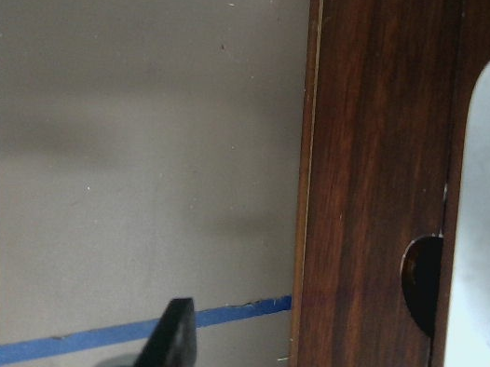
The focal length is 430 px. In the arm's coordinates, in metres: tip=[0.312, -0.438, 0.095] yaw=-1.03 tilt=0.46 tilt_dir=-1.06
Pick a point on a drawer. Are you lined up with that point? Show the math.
Drawer: pixel (385, 153)
Spot straight below the gripper: (238, 229)
Error right in the picture: about 0.044 m
Error up in the picture: about 0.050 m
Picture right, in the arm's axes = (cos(yaw), sin(yaw)) = (cos(-1.03), sin(-1.03)) = (0.515, -0.857)
Picture up, in the arm's axes = (-sin(yaw), cos(yaw)) = (0.857, 0.515)
Move = error right * picture right + error up * picture up = 0.044 * (0.515, -0.857) + 0.050 * (0.857, 0.515) = (0.066, -0.012) m
Goal = tip + move = (0.312, -0.438) + (0.066, -0.012) = (0.378, -0.450) m
Distance to move = sqrt(0.066^2 + (-0.012)^2) = 0.067 m
Lined up (within 0.02 m)? 0.067 >= 0.02, so no
